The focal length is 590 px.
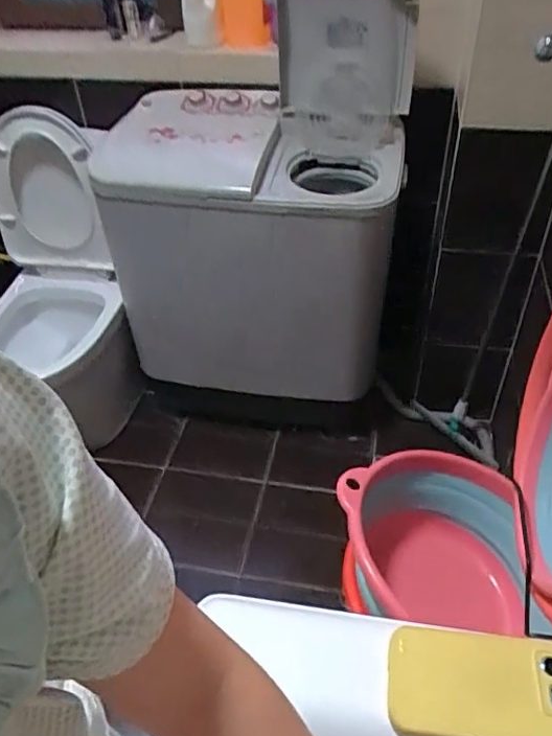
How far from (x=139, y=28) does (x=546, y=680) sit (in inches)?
73.66

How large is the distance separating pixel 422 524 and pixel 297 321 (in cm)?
84.3

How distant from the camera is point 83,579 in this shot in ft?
0.807

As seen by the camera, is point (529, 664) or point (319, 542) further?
point (319, 542)

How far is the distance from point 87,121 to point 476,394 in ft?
4.710

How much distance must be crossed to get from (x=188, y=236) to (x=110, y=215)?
0.826ft

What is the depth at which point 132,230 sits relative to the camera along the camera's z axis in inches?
63.40

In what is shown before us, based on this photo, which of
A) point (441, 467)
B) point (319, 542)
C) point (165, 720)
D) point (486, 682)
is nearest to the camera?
point (165, 720)

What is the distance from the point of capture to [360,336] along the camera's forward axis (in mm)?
1803

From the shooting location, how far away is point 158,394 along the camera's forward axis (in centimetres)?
194.4

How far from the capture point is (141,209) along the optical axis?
1.535 meters

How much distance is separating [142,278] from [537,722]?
4.875 feet

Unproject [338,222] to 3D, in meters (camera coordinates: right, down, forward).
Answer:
(0.147, -0.341, 1.403)

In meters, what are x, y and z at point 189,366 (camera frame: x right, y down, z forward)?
(-0.270, -0.003, 1.883)

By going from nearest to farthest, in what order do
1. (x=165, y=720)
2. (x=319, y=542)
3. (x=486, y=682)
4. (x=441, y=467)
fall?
(x=165, y=720) → (x=486, y=682) → (x=441, y=467) → (x=319, y=542)

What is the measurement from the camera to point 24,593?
21.2 centimetres

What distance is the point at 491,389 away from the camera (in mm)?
1821

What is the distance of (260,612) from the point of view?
537 millimetres

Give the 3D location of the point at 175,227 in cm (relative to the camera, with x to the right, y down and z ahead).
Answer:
(-25.2, -35.1, 151.7)

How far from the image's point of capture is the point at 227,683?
0.321 m

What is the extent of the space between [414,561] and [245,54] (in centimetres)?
140.4

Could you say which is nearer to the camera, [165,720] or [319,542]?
[165,720]

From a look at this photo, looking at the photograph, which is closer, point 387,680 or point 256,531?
point 387,680
